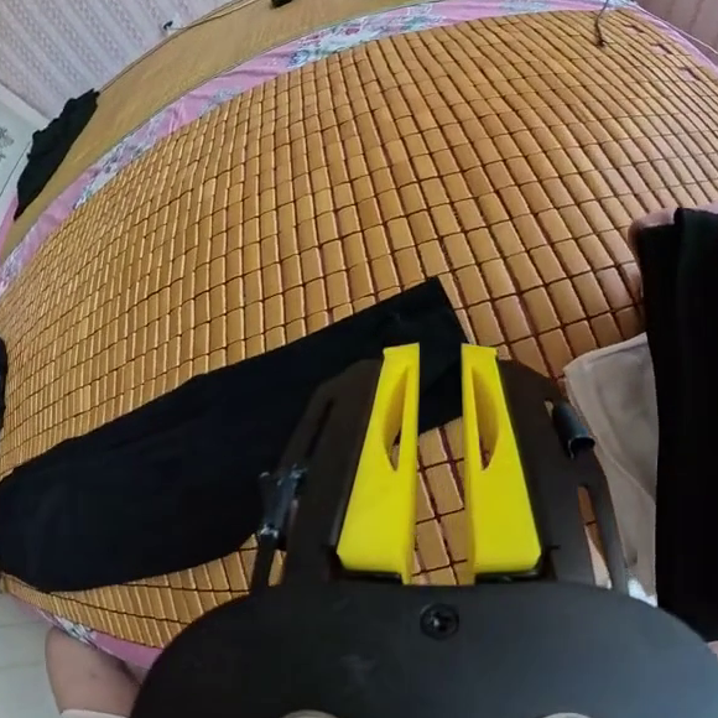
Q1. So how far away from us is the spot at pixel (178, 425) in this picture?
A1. About 38.0 centimetres.

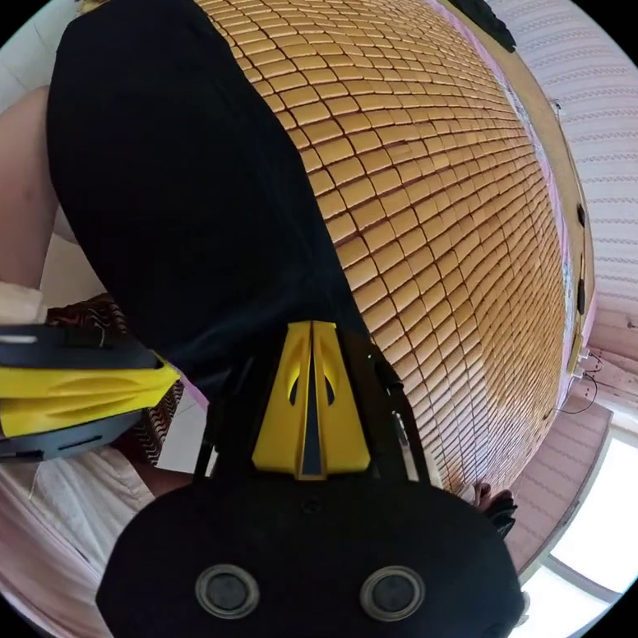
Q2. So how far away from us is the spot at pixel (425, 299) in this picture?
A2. About 28.8 centimetres.

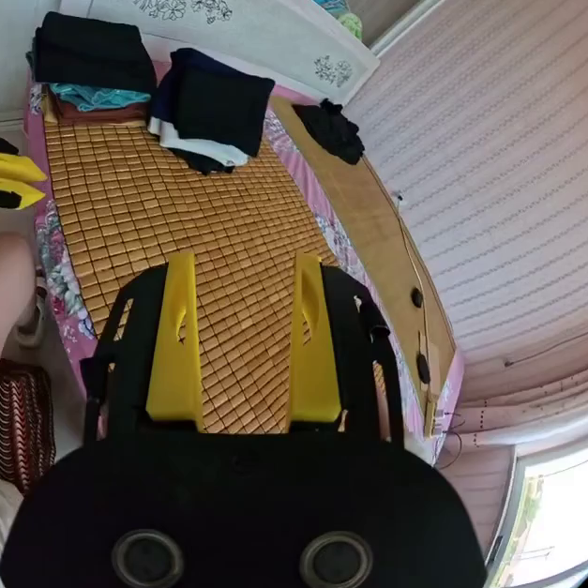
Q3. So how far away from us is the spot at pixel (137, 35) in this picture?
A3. About 38.8 centimetres.

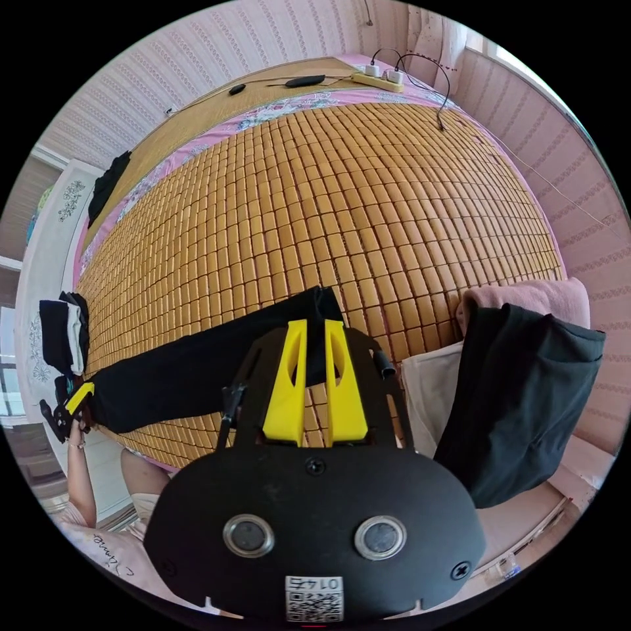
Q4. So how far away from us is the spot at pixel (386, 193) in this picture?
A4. About 27.1 centimetres.

